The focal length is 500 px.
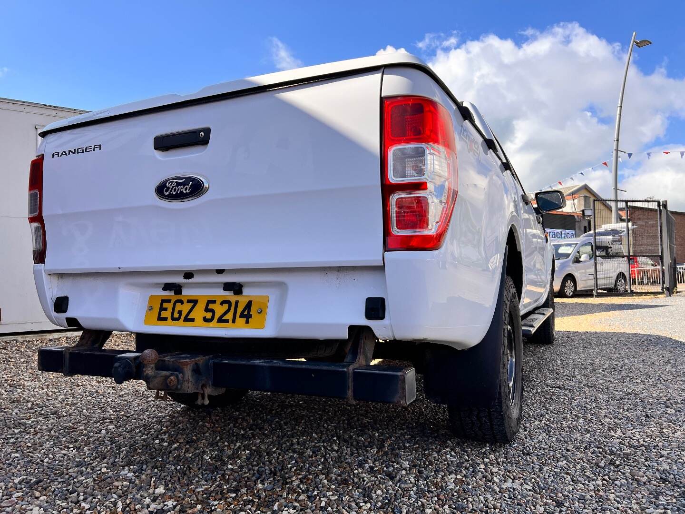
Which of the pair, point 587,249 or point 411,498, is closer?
point 411,498

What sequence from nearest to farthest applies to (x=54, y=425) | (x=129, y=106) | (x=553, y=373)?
(x=129, y=106) < (x=54, y=425) < (x=553, y=373)

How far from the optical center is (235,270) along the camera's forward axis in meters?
2.22

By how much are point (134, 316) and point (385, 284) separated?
130cm

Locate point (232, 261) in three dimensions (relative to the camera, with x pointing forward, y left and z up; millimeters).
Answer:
(2176, 479, -22)

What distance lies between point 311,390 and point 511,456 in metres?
1.31

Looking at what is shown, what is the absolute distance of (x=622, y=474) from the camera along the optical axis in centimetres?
243

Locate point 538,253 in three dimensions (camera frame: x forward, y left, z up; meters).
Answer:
(4.60, -1.80, 0.03)

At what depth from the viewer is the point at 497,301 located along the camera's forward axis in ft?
8.02

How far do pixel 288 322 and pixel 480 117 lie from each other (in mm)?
1656

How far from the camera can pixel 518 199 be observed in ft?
12.1

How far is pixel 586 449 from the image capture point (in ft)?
9.02

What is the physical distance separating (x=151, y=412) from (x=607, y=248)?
13.0 metres

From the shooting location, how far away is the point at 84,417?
3.39m

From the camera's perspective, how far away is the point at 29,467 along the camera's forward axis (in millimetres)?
2549

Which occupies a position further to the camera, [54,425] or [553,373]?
[553,373]

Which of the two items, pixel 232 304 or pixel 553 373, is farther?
pixel 553 373

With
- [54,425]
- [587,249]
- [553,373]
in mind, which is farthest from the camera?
[587,249]

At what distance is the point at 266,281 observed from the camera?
7.07ft

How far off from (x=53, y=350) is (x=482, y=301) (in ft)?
6.98

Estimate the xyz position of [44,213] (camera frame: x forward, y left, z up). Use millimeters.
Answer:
(2666, 1592, 232)

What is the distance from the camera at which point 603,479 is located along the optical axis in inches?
93.0

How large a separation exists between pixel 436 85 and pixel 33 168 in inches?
86.9
